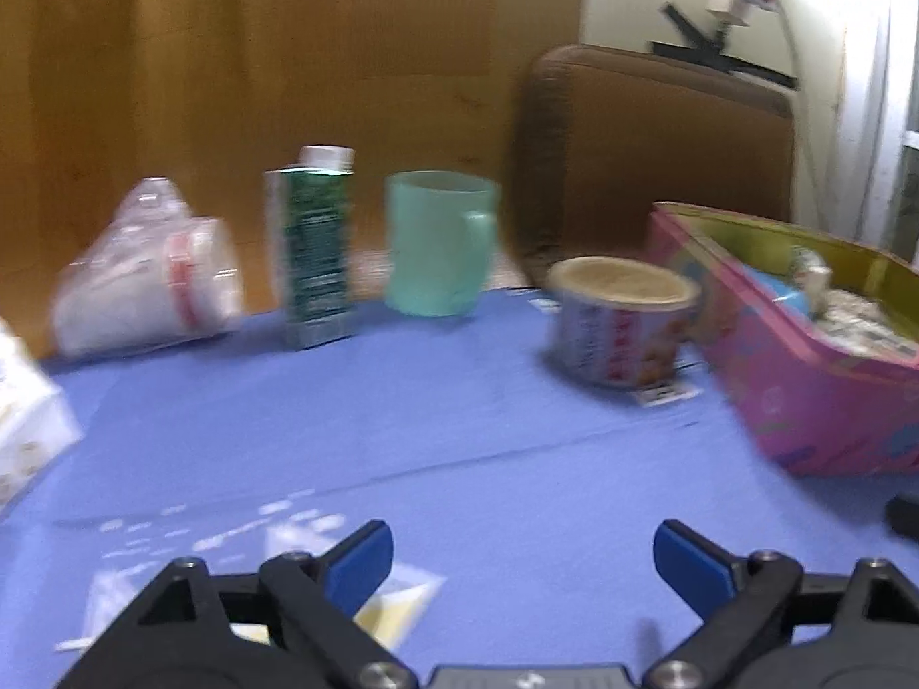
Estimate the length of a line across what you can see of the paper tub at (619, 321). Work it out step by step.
Real size ≈ 7.3 cm
Edge pixels: (558, 308), (680, 340)
Size in the image = √((680 - 558)² + (340 - 308)²) = 126 px
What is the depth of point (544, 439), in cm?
23.7
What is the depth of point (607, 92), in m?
0.394
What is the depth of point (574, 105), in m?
0.392
